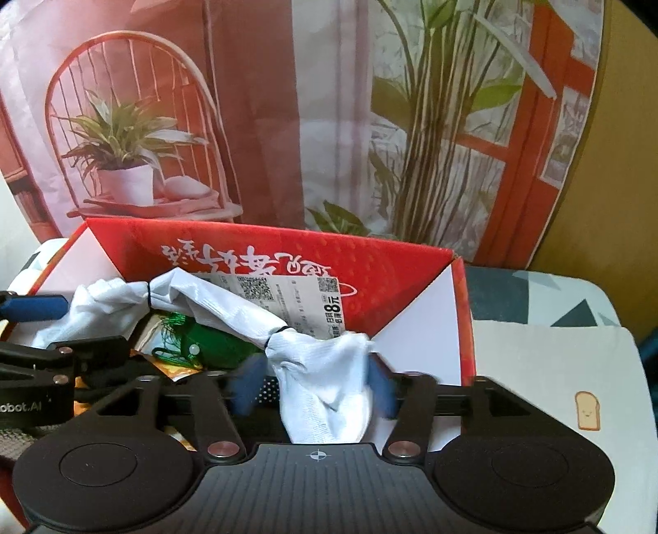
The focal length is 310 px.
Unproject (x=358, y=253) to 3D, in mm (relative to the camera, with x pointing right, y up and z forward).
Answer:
(26, 20, 188)

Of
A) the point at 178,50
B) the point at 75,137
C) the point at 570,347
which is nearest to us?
the point at 570,347

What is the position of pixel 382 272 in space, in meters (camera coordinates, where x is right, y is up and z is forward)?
(0.042, 0.009, 0.195)

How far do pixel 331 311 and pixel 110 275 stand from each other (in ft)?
0.707

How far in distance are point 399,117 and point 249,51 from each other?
0.688ft

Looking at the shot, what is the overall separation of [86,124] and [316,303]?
20.99 inches

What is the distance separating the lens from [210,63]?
30.8 centimetres

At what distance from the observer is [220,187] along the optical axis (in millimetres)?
468

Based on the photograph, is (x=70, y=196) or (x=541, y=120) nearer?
(x=541, y=120)

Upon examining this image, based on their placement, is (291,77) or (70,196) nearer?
(291,77)

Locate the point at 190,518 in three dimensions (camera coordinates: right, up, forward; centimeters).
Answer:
(-2.1, -3.8, 3.6)

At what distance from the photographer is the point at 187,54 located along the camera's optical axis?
29.6cm

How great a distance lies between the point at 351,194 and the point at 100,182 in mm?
490

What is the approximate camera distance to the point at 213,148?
1.351ft

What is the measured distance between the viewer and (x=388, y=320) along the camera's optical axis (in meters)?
0.229

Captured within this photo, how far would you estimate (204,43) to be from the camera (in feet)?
0.932

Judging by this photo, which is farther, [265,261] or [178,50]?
[178,50]

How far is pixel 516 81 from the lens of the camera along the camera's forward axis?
252 millimetres

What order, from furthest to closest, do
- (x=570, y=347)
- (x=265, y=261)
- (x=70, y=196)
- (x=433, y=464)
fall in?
(x=70, y=196), (x=570, y=347), (x=265, y=261), (x=433, y=464)

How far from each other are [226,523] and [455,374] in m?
0.126

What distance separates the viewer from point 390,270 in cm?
19.2

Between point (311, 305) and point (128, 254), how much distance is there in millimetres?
171

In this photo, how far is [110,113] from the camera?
1.190ft
